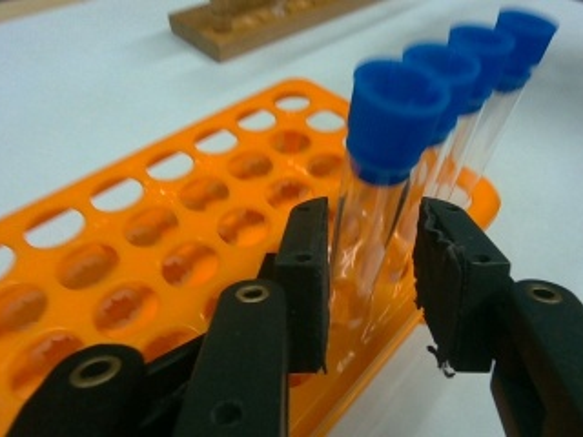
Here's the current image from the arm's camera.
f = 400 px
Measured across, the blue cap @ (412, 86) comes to 0.014m.
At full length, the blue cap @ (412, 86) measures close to 0.020m.
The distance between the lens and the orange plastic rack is 0.130m.
